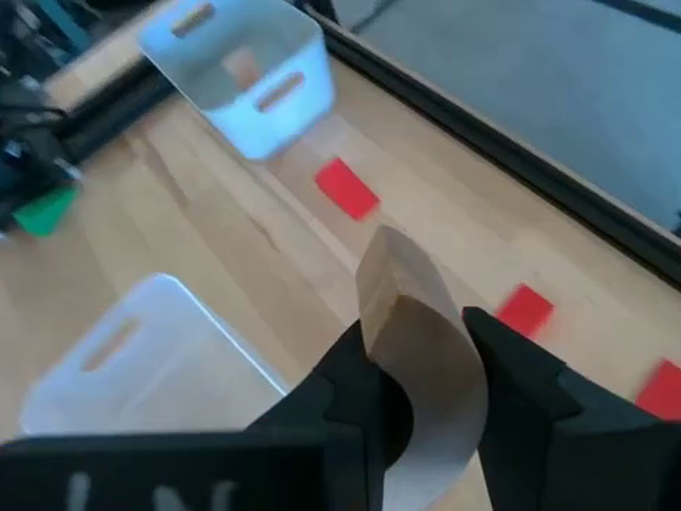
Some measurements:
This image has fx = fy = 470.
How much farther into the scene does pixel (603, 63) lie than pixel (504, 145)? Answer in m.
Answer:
Taking pixel (504, 145) as the reference, pixel (603, 63) is farther away by 0.990m.
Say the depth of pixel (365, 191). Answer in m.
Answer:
As far as I can tell, pixel (365, 191) is 0.427m from the camera.
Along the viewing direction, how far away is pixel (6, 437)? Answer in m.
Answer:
Seen from the camera, pixel (6, 437) lies at a depth of 0.430m.
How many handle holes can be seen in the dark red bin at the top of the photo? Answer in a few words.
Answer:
Two, but the bin is light blue.
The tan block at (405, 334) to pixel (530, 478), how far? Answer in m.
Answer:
A straight line from the tan block at (405, 334) to pixel (530, 478) would be 0.029m long.
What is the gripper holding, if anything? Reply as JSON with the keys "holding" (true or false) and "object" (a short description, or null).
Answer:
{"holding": true, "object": "tan block with a curved side"}
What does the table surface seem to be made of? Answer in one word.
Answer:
Wood
